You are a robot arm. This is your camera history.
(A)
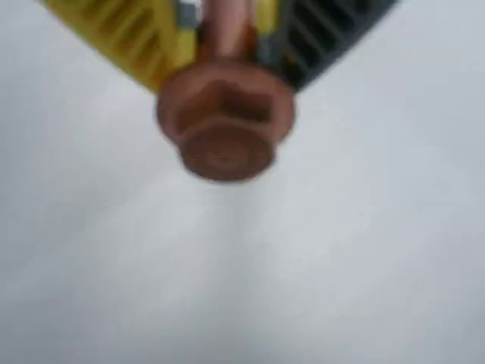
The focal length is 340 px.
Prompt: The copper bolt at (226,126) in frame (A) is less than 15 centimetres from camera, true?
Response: yes

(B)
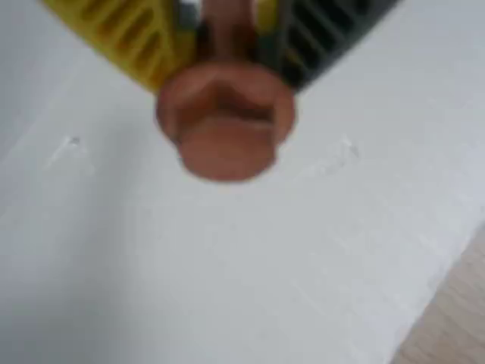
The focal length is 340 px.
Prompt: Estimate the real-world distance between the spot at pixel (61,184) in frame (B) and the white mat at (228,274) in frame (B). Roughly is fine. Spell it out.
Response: ten centimetres

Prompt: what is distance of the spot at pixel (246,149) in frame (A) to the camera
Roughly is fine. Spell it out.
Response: seven centimetres

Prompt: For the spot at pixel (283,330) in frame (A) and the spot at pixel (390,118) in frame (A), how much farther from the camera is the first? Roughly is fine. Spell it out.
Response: five centimetres

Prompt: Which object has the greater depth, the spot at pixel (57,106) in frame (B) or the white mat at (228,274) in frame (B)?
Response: the white mat at (228,274) in frame (B)

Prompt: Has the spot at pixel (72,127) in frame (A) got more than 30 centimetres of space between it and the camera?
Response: no

